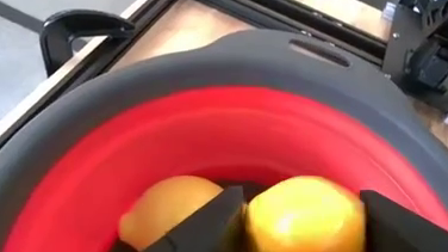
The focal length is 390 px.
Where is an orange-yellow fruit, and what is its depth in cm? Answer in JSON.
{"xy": [178, 195], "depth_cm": 17.1}
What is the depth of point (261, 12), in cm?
54.9
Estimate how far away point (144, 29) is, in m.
0.48
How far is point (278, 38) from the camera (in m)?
0.20
